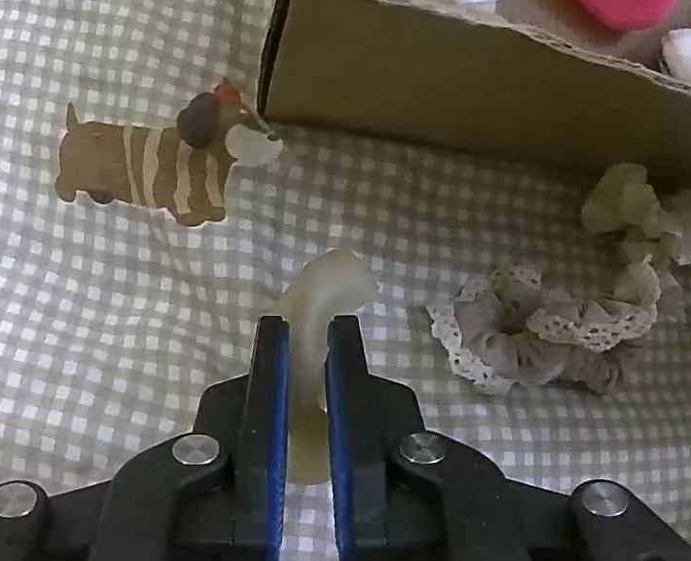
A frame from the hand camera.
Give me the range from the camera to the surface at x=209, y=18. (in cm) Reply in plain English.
The depth at the surface at x=209, y=18 is 17.9 cm.
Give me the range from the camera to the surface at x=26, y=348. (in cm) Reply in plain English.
The depth at the surface at x=26, y=348 is 15.0 cm.
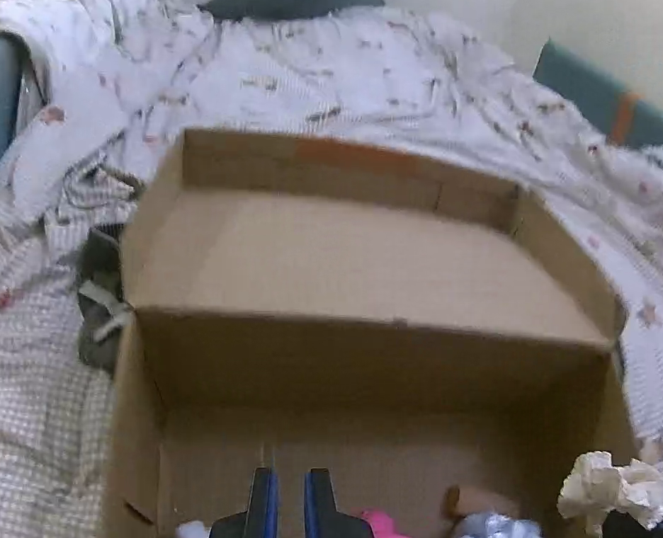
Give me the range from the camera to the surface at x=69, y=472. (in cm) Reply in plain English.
The depth at the surface at x=69, y=472 is 23.2 cm.
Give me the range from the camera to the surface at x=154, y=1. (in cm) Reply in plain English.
The depth at the surface at x=154, y=1 is 102.8 cm.
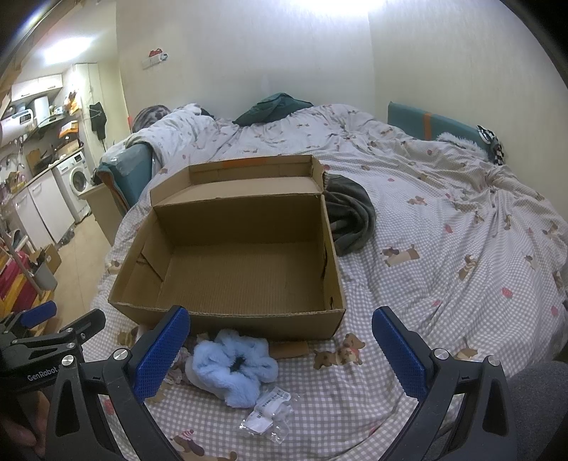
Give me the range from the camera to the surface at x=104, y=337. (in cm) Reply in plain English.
The depth at the surface at x=104, y=337 is 26.1 cm.
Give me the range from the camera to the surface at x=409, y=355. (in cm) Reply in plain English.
The depth at the surface at x=409, y=355 is 6.5 cm.
